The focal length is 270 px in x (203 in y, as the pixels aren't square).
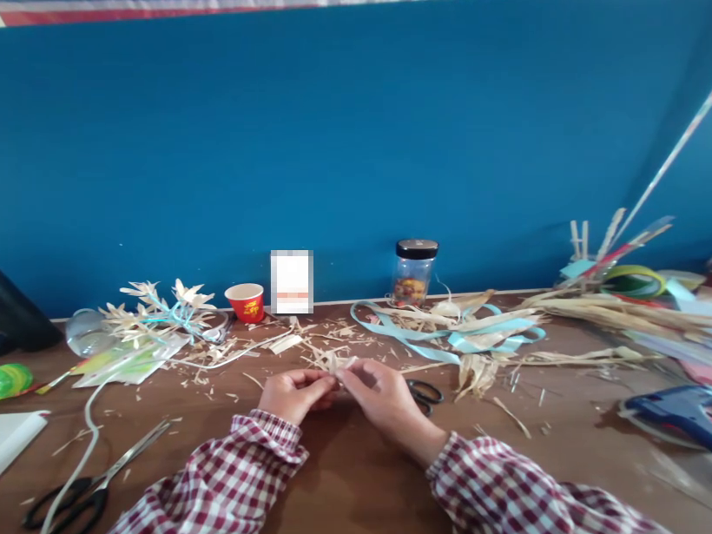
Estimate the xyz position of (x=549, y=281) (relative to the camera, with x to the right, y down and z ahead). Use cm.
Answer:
(41.0, 4.6, 68.5)

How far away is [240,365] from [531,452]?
38.6 centimetres

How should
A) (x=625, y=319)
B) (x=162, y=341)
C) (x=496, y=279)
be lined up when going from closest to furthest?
(x=162, y=341), (x=625, y=319), (x=496, y=279)

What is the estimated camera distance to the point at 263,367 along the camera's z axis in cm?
39.6

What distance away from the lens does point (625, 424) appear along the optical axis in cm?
36.7

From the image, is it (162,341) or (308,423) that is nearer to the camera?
(308,423)

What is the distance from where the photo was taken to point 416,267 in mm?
530

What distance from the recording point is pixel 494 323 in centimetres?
51.2

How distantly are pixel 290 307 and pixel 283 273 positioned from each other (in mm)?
85

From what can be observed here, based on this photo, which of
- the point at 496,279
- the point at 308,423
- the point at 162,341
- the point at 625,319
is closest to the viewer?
the point at 308,423

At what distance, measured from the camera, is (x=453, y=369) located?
0.43 meters

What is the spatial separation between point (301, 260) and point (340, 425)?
34.4 centimetres

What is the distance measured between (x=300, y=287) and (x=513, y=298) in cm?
46.7

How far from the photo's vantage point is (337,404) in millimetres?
345

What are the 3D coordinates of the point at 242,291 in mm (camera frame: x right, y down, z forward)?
(-223, 64, 499)

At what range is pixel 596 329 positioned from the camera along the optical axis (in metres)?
0.56

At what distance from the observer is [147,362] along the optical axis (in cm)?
37.4

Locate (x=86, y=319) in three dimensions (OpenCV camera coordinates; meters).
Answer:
(-0.514, 0.131, 0.425)

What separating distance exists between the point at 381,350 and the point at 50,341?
0.63 meters

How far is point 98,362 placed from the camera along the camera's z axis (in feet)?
1.20

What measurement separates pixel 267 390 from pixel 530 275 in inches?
25.26

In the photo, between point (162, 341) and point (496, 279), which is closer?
point (162, 341)
